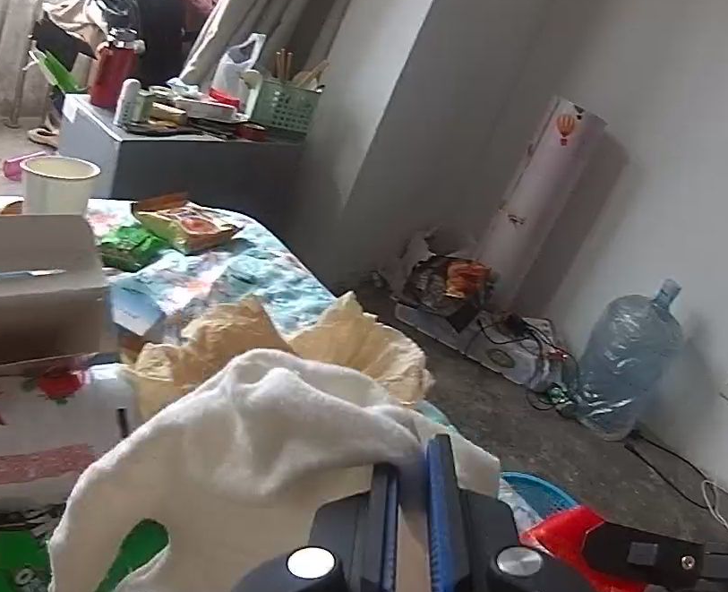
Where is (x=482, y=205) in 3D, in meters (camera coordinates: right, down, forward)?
(0.426, -0.331, 1.955)

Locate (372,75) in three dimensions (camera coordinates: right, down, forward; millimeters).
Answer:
(16, -618, 1461)

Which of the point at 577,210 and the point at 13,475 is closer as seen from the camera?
the point at 13,475

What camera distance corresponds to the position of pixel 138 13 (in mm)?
1367

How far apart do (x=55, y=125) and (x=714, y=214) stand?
2542 millimetres

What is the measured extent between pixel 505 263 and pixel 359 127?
0.625 metres

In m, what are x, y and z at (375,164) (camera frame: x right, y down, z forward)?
(0.031, -0.380, 1.563)

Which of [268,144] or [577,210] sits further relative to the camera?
[577,210]

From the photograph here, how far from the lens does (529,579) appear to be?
2.72 inches

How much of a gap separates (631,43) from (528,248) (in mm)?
799

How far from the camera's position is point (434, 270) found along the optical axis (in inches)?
63.99

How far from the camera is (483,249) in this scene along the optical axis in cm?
174.7

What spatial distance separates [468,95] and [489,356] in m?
0.831

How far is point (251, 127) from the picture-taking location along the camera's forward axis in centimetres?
134.2

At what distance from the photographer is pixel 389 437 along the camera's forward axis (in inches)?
4.21

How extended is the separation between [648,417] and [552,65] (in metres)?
1.263

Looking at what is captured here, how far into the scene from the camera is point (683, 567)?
151mm

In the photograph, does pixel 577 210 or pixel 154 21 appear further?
pixel 577 210

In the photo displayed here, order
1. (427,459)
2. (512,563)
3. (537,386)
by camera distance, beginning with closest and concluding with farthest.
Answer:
(512,563), (427,459), (537,386)

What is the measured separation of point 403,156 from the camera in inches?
64.14

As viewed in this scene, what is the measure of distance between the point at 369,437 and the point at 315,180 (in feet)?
5.124

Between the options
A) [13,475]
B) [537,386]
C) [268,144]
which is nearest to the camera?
[13,475]

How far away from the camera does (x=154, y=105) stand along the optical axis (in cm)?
120.4
